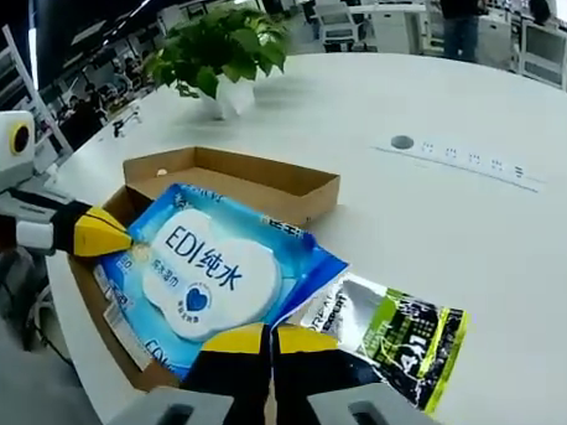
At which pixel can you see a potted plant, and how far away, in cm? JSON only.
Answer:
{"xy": [220, 48], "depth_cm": 49.9}

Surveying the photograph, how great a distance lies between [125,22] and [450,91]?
22.966 feet

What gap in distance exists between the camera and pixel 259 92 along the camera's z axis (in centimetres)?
74.4

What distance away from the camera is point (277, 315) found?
0.124 m

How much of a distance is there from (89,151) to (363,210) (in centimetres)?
129.7

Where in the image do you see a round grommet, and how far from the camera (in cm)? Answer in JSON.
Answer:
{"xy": [402, 141], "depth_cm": 39.6}

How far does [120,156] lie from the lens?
2.472 ft

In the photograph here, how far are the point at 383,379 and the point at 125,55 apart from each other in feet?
23.165

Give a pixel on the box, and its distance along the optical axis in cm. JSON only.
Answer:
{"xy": [244, 172], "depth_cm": 40.7}

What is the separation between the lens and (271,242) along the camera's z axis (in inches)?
5.90

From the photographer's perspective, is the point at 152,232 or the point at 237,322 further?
the point at 152,232

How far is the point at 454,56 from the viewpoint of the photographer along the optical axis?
1.786 m

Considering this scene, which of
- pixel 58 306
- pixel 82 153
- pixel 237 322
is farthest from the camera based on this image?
pixel 82 153

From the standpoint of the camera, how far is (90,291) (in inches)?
10.32

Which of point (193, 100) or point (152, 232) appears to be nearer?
point (152, 232)

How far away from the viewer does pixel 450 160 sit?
337mm

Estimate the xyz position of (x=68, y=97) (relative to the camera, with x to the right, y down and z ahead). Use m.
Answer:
(-4.959, -2.699, 4.081)

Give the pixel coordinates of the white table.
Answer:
(516, 252)

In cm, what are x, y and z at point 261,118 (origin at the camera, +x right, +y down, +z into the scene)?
(-5.0, -22.6, 59.6)

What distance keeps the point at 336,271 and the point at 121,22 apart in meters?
7.173

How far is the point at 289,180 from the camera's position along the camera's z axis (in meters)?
0.359
